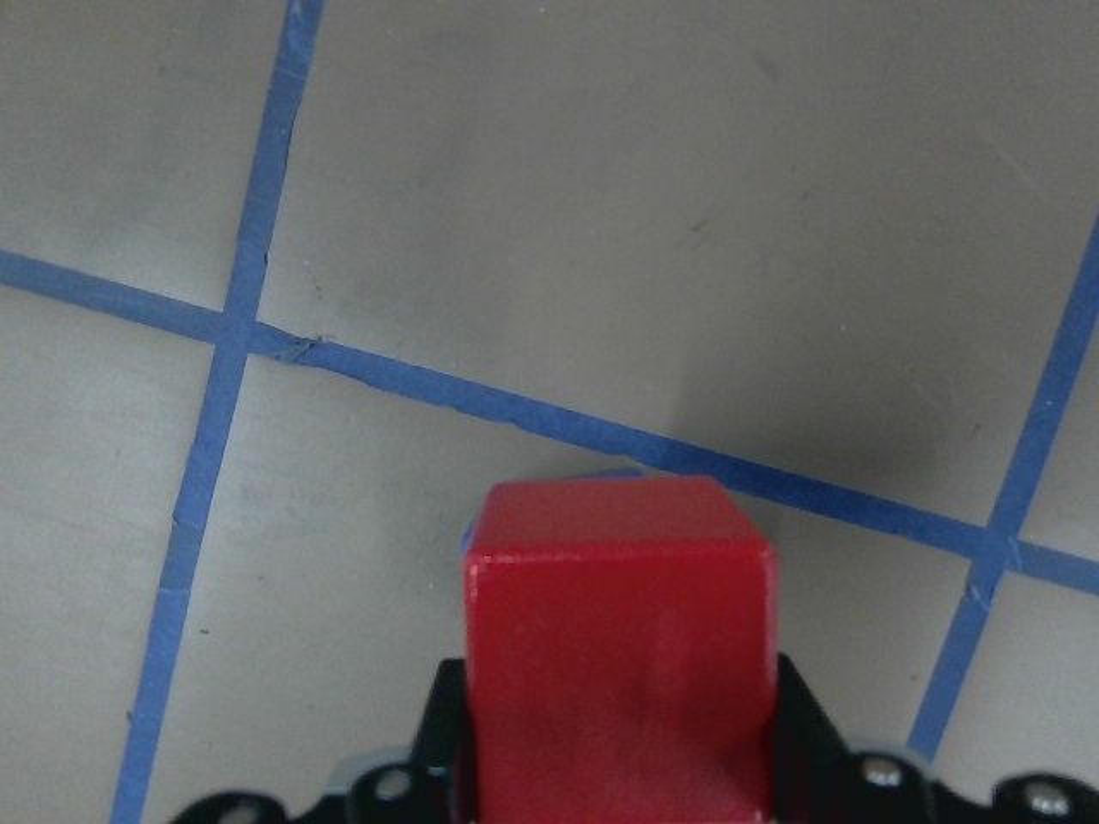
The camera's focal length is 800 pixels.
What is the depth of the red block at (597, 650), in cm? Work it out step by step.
Physical size ≈ 5.0 cm
Edge pixels: (467, 650), (775, 650)
Apparent size = 775 − 467 = 308 px
Distance from the camera = focal length × physical size ÷ apparent size = 800 × 5.0 ÷ 308 = 13.0 cm
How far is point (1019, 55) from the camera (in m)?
0.222
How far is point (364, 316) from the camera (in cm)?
23.7
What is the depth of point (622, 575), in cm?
12.7
